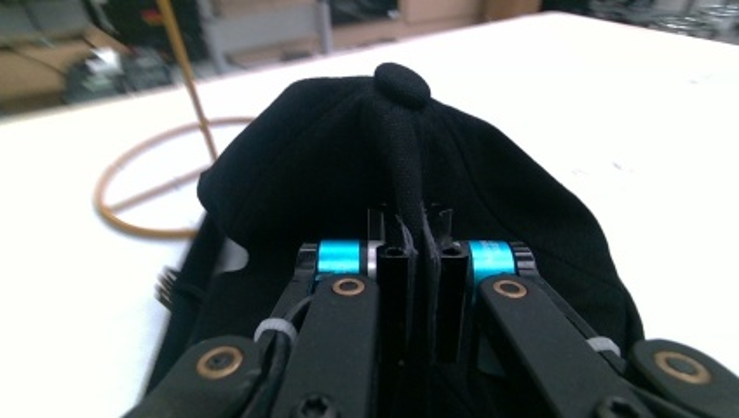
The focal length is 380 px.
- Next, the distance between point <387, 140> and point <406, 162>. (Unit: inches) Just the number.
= 0.3
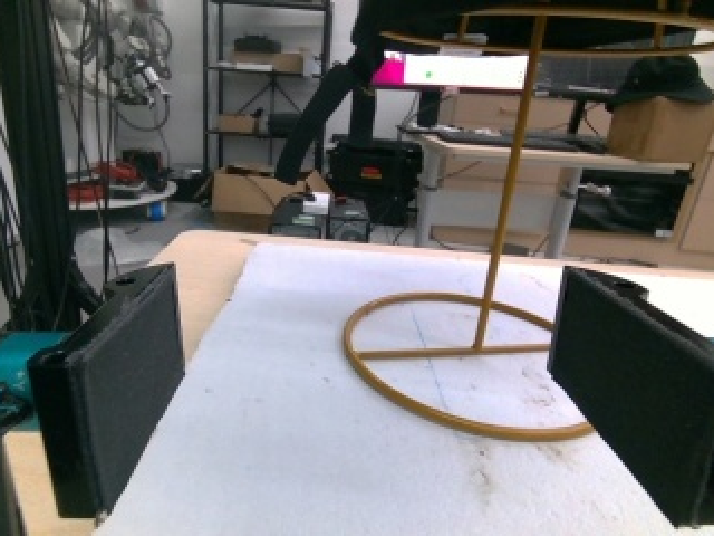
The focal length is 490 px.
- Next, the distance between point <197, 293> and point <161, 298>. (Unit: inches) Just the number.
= 12.0
